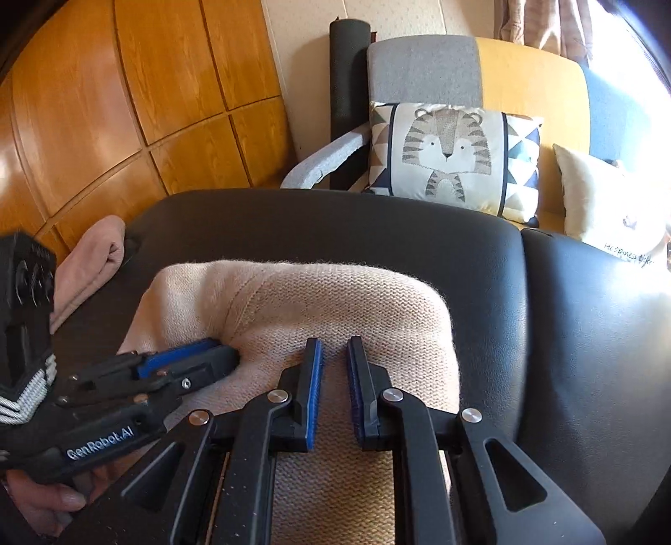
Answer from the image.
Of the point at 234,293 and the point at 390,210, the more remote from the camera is the point at 390,210.
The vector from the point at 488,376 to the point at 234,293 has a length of 18.4 cm.
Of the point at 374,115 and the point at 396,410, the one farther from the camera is the point at 374,115.
